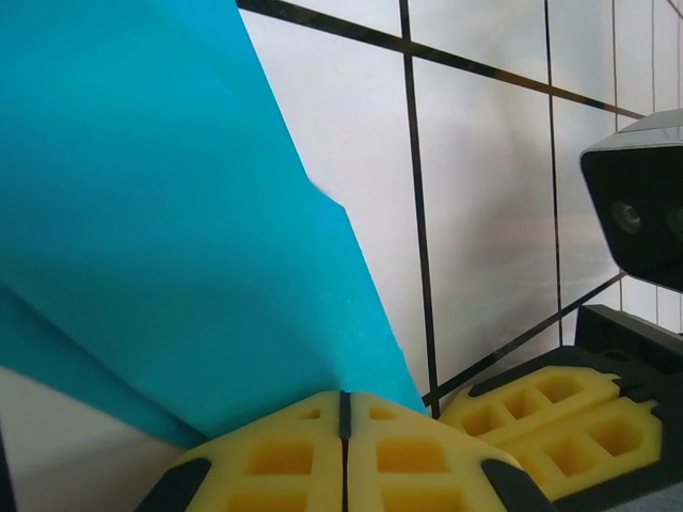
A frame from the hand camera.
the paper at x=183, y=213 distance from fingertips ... 0.055 metres
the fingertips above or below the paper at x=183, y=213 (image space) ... below
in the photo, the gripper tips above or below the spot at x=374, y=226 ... below
